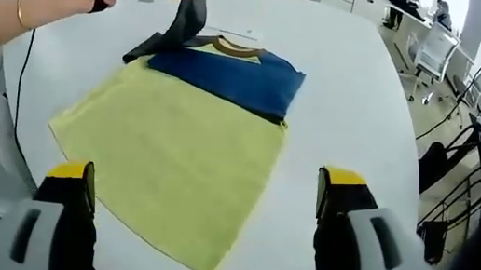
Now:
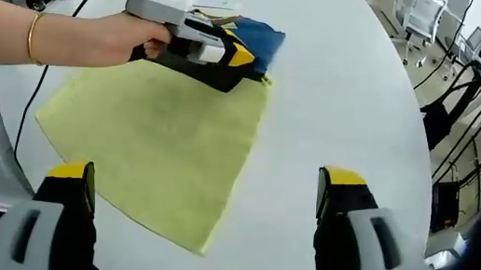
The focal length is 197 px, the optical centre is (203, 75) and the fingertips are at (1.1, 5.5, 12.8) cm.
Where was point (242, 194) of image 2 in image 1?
[251, 229]
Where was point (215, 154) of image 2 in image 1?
[230, 190]
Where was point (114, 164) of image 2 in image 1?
[130, 185]
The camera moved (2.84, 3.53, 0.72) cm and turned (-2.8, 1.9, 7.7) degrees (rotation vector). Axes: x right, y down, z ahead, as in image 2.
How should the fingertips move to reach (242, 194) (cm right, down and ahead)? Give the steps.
Match in image 1: (251, 229)
Lens distortion: too large to triangulate
Estimated depth: about 16.6 cm
Right of the camera: about 3.9 cm
Down from the camera: about 11.8 cm
Offset = (right, down, depth) - fingertips = (3.9, 11.8, 16.6) - (1.1, 5.5, 12.8) = (2.8, 6.3, 3.8) cm
Is that point where the fingertips would close? no
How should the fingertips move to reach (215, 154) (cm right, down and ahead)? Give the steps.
Match in image 1: (230, 190)
Lens distortion: too large to triangulate
Estimated depth: about 20.4 cm
Right of the camera: about 1.4 cm
Down from the camera: about 8.7 cm
Offset = (right, down, depth) - fingertips = (1.4, 8.7, 20.4) - (1.1, 5.5, 12.8) = (0.3, 3.2, 7.6) cm
Is that point where the fingertips would close? no
